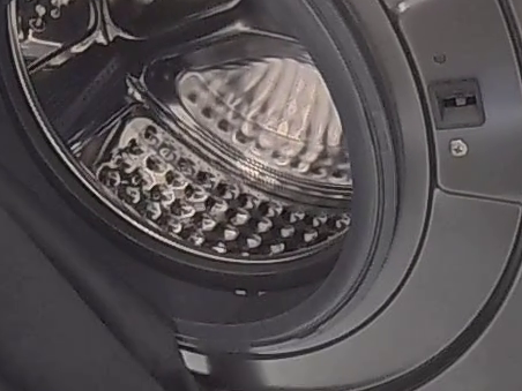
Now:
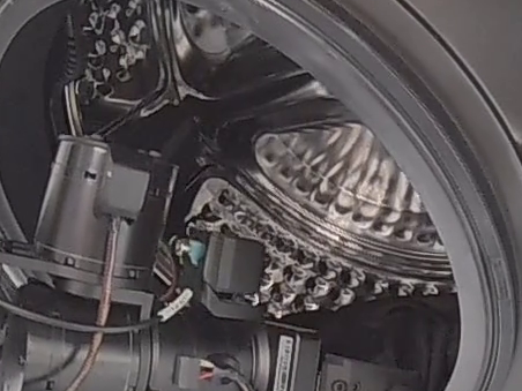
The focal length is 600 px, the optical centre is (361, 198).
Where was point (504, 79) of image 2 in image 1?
out of view
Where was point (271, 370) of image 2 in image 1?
moved
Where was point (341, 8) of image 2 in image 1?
out of view
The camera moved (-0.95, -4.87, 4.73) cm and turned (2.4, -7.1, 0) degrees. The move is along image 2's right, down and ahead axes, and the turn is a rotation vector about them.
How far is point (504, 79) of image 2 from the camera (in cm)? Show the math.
In image 1: out of view, so can't triangulate
Estimated depth ≈ 18.4 cm
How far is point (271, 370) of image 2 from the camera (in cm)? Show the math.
In image 1: it moved, so can't triangulate
Estimated depth ≈ 28.6 cm
